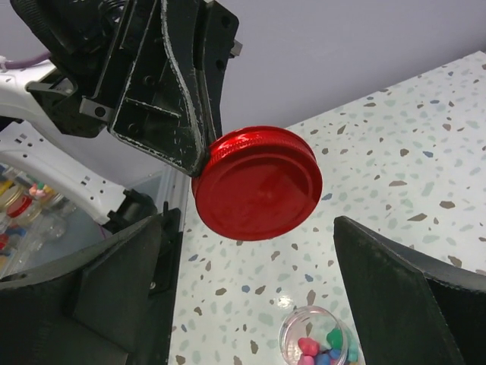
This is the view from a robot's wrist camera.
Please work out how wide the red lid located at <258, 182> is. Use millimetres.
59 mm
